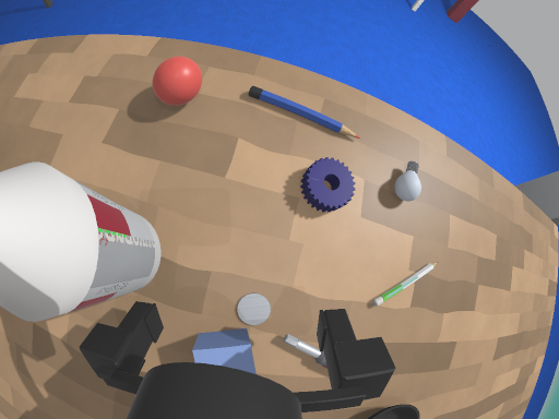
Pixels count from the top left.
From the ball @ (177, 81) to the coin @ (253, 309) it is 181mm.
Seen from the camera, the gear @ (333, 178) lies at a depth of 194mm.
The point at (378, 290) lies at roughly 195mm from the camera.
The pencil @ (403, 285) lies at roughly 194mm from the camera.
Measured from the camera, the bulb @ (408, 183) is 195mm away.
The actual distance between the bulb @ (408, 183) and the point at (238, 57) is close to 205mm.
